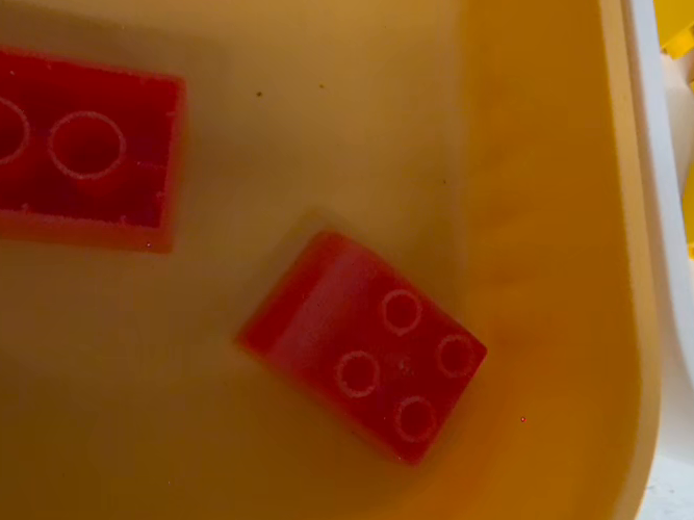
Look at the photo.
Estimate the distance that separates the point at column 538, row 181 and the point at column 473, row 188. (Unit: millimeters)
around 30 mm
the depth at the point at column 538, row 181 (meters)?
around 0.161 m
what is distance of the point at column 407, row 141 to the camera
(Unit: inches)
around 7.5 in
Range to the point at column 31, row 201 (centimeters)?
around 15.4 cm
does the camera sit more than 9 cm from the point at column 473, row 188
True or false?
true
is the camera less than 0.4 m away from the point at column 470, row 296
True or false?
true
